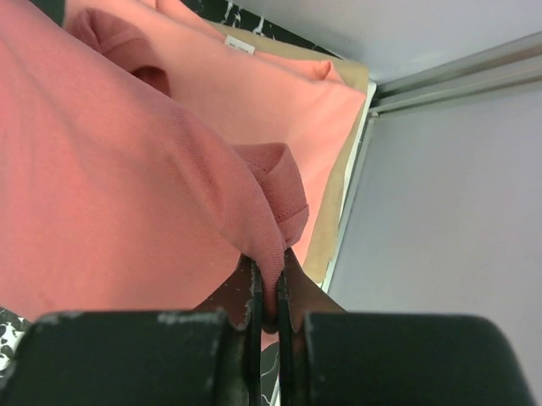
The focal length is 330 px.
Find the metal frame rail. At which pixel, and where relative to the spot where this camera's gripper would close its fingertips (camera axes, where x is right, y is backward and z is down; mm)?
(449, 80), offset (169, -164, -140)

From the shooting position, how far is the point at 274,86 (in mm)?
258

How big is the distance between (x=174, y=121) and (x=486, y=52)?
0.922 feet

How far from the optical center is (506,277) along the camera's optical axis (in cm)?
24.1

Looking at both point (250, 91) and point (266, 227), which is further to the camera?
point (250, 91)

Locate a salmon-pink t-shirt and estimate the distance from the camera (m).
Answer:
[279,93], 0.260 m

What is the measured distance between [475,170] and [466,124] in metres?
0.048

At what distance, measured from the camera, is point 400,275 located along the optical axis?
330 mm

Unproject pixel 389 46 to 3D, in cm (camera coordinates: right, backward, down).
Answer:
(11.0, -31.6, -15.3)

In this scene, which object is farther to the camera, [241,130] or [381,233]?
[381,233]

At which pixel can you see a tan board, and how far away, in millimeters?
(327, 218), 308 millimeters

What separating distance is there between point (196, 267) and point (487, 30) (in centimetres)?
27.8

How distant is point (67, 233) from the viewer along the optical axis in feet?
0.649

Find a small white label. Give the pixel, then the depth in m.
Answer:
[240,44], 0.266 m

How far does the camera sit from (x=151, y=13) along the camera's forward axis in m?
0.226

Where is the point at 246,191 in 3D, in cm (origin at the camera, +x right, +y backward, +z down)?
(-1.0, -12.1, -0.5)

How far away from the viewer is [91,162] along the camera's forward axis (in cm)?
17.6

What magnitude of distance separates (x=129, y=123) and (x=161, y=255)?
73 millimetres

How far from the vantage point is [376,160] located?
0.404 m

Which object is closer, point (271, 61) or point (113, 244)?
point (113, 244)

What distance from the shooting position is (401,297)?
1.054ft
